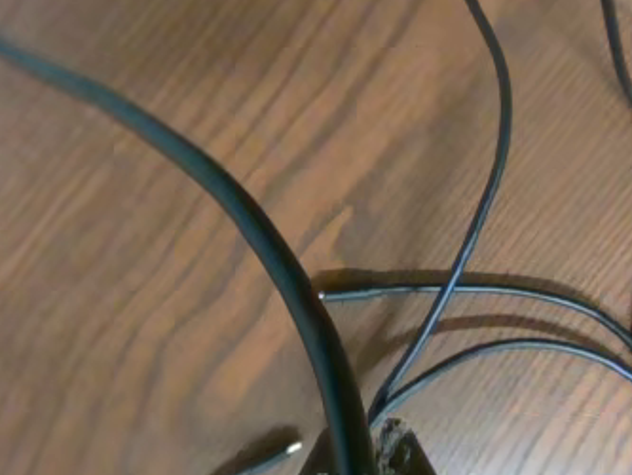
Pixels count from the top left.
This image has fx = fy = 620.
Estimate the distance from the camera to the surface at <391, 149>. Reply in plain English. The surface at <391, 149> sits 0.287 m from the camera.
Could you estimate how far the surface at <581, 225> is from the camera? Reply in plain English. From the lens, the surface at <581, 225> is about 0.279 m away.
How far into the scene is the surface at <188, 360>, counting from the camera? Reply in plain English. The image puts the surface at <188, 360> at a depth of 0.282 m.
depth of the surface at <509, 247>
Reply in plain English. Seen from the camera, the surface at <509, 247> lies at a depth of 0.279 m.
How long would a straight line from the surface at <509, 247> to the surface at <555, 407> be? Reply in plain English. The distance of the surface at <509, 247> from the surface at <555, 407> is about 0.076 m.
